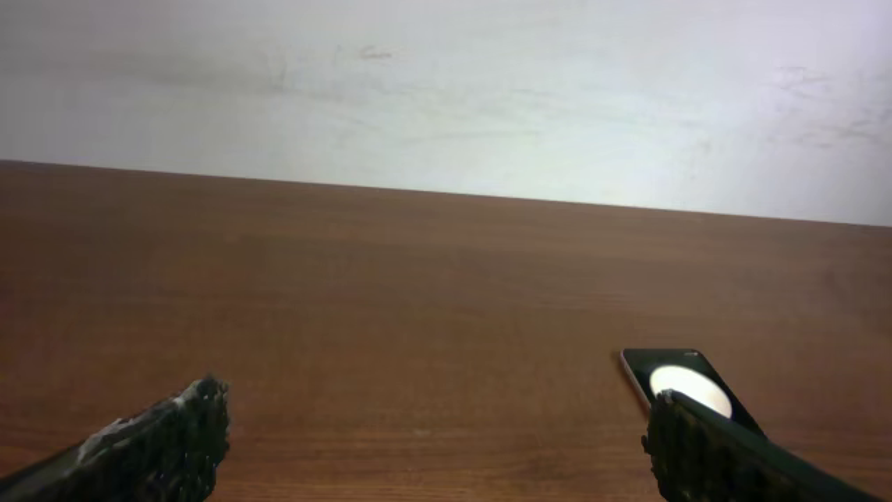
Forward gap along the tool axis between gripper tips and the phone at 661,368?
209 mm
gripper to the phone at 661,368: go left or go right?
right
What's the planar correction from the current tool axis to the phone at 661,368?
170 mm right, then 168 mm down
